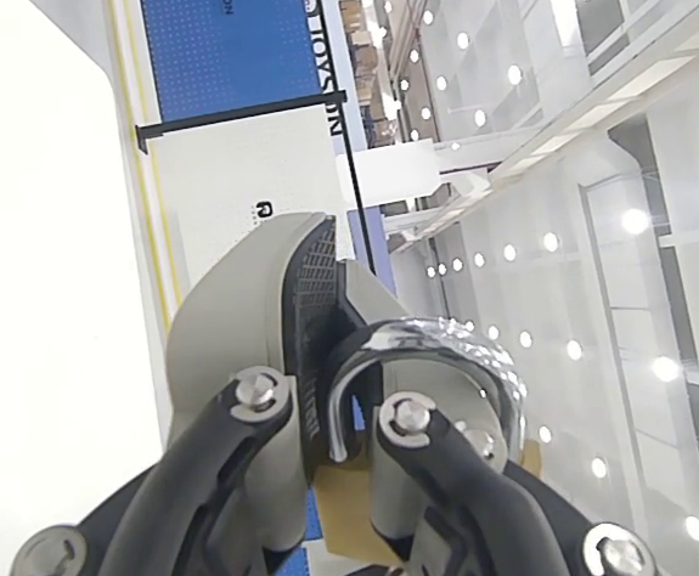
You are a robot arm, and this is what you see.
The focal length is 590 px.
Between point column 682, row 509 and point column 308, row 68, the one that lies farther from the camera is point column 682, row 509.
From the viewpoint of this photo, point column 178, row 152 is 10.7 ft away.
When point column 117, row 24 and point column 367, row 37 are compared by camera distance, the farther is point column 367, row 37.
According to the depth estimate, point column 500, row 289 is 26.8 ft from the camera.
